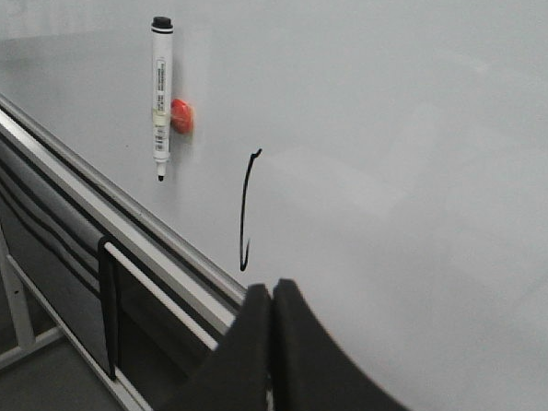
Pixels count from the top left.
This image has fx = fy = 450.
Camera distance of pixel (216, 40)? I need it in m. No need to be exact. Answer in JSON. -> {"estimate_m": 0.32}
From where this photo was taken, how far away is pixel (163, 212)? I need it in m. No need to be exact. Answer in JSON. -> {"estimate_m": 0.45}
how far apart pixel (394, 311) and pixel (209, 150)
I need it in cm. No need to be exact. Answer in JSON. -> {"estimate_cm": 19}
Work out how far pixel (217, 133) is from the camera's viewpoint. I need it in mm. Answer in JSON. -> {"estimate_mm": 352}
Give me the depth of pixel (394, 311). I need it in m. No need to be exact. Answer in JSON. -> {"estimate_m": 0.29}
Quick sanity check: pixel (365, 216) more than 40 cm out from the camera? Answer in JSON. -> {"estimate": false}
